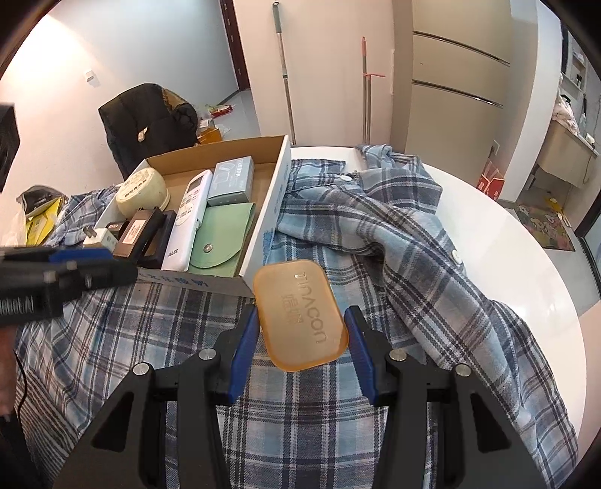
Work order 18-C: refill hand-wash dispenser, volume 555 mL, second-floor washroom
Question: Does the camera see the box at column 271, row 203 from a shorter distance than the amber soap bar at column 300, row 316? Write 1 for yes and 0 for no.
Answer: 0

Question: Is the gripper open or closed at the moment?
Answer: Open, with something between its jaws

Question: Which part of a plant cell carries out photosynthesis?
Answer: The chloroplast

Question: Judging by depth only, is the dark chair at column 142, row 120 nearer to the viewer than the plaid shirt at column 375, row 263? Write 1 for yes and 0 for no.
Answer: 0

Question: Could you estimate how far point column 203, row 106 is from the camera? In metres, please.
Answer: 2.549 m.

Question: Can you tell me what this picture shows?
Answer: A black gripper with blue pads has a translucent amber block between its jaws, above a table with a blue plaid shirt and an open box of small items on it.

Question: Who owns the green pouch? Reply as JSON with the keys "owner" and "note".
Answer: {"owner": null, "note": "The photo can't show who owns the pouch."}

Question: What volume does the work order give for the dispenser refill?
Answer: 555 mL

